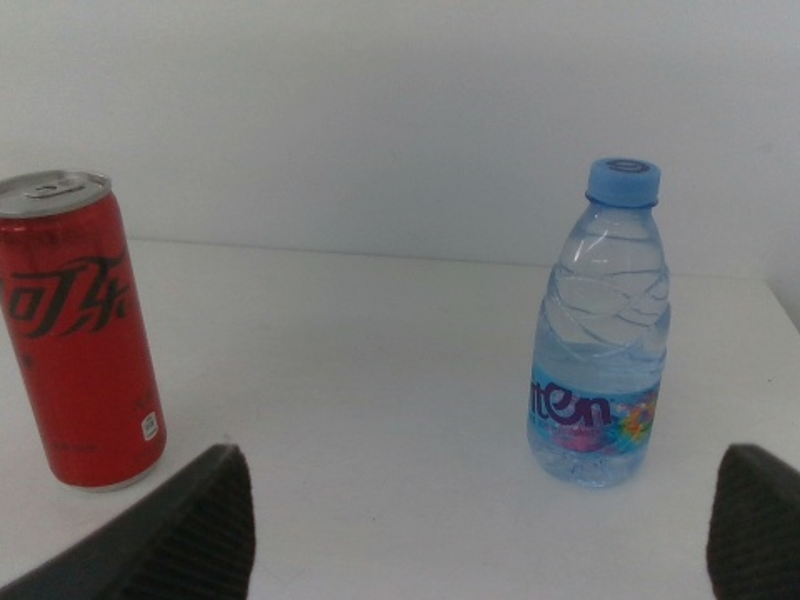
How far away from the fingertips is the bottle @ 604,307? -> The gap is 9.4 in.
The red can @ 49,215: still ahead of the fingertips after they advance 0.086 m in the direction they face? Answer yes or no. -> Yes
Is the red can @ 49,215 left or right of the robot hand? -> Left, judging by the image.
